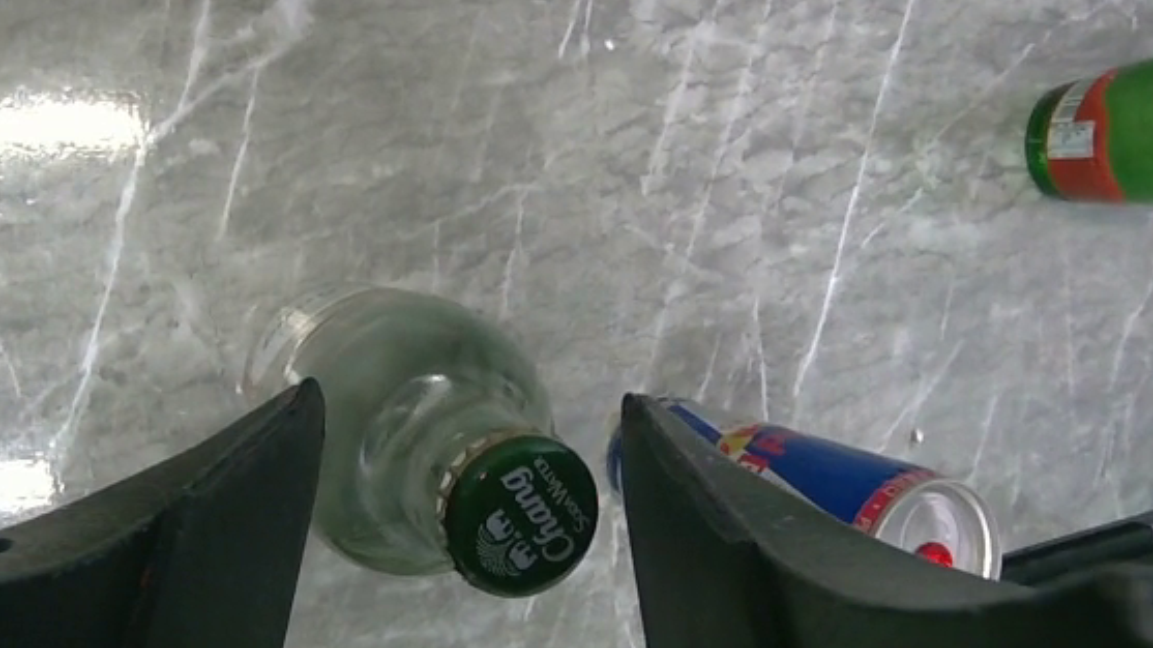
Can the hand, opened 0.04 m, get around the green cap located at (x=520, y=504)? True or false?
True.
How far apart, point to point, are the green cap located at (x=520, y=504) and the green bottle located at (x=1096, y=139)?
Approx. 0.385 m.
